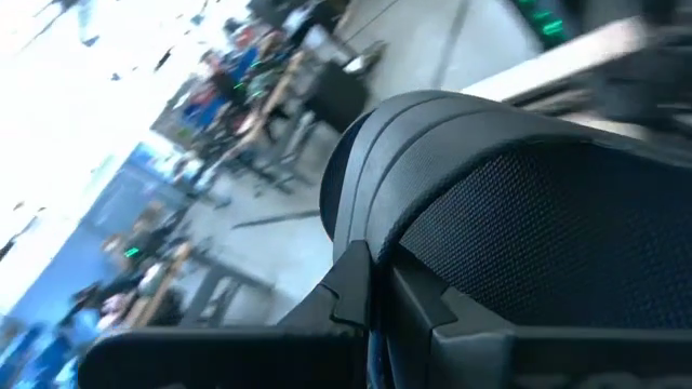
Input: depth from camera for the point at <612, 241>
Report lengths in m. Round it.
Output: 0.13m.
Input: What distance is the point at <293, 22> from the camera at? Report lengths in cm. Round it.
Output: 407cm.
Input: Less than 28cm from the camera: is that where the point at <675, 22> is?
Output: No.
